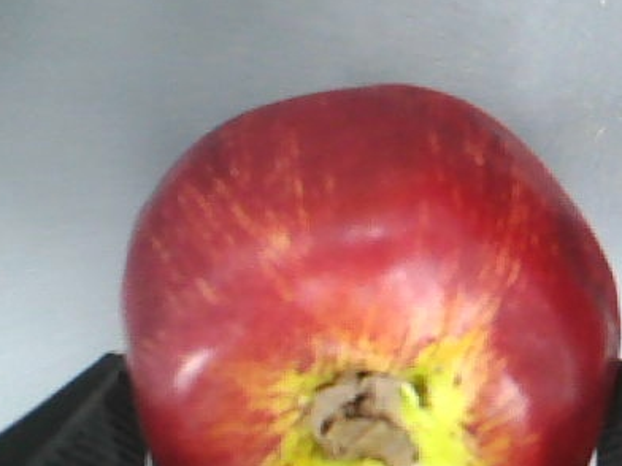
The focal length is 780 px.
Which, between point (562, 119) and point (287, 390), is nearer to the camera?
point (287, 390)

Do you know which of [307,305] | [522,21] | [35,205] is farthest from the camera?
[35,205]

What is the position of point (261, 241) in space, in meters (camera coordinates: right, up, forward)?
(-0.006, -0.001, 0.092)

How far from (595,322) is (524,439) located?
1.7 centimetres

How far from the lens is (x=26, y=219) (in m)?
0.19

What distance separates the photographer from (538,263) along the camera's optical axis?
9.3 cm

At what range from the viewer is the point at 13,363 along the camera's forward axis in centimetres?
20.1

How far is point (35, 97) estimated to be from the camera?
0.602 feet

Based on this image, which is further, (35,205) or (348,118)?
(35,205)

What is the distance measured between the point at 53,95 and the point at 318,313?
0.385 ft

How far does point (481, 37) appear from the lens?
0.542ft

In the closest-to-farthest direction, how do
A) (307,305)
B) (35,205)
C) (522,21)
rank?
1. (307,305)
2. (522,21)
3. (35,205)

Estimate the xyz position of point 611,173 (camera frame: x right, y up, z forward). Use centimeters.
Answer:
(6.6, 1.3, 16.8)

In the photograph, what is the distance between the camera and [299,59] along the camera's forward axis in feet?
0.57

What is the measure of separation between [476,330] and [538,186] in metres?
0.02

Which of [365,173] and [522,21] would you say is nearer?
[365,173]

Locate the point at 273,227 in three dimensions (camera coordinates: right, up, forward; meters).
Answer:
(-0.004, 0.001, 0.092)

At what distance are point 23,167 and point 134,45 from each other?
0.04 meters

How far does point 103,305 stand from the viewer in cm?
19.3

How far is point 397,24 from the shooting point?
168mm

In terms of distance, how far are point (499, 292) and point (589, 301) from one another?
0.01 meters

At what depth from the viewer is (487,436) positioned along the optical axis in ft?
0.30
